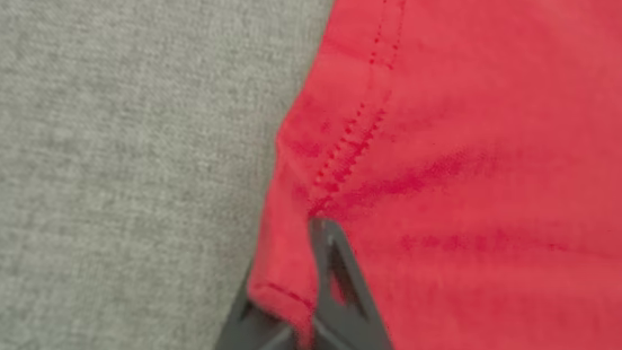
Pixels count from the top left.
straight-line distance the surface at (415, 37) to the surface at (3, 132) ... 0.10 m.
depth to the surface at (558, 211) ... 0.12 m.
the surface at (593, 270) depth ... 0.12 m.
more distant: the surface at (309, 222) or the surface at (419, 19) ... The surface at (419, 19).
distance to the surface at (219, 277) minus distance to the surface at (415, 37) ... -0.05 m.
